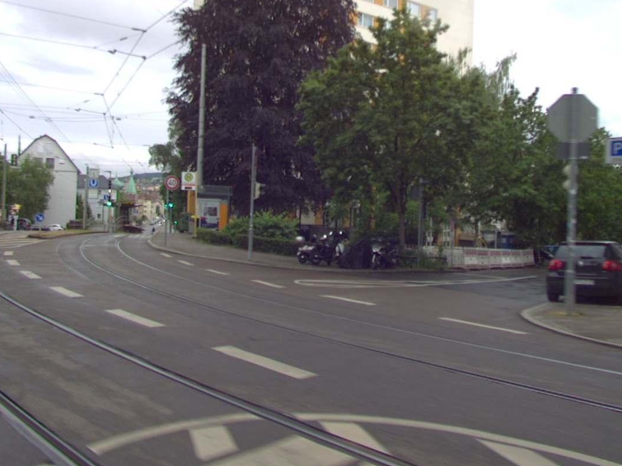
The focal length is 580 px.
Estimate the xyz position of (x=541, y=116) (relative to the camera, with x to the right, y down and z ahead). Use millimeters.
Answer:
(14092, -6925, 35675)

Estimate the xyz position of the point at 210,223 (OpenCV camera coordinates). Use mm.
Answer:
(-5000, -460, 29018)

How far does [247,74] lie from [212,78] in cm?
221

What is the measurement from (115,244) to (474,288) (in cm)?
1412

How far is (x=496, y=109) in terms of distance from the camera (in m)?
22.3

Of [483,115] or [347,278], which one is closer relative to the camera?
[347,278]

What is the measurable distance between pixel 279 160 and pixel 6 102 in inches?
654

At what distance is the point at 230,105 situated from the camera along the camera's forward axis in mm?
42504

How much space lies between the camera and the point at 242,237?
2672 cm

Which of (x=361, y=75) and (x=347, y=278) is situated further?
(x=361, y=75)

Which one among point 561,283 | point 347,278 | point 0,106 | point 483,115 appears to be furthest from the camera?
point 0,106

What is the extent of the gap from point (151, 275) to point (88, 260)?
3444 mm

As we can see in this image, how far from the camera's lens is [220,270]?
52.4ft

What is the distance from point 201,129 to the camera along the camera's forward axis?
36226 mm

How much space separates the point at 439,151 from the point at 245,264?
859 centimetres

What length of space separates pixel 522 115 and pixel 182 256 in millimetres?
26526

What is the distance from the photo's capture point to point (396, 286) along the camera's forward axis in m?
14.9

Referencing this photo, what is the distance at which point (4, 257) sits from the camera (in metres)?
15.9

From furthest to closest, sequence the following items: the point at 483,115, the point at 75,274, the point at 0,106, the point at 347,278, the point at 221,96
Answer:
the point at 221,96 > the point at 0,106 > the point at 483,115 > the point at 347,278 > the point at 75,274

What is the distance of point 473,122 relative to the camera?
2112cm

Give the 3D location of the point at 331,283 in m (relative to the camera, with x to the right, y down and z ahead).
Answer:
(0.50, 1.20, 14.66)

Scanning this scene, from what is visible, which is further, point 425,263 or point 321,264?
point 425,263

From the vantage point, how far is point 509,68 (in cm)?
5273
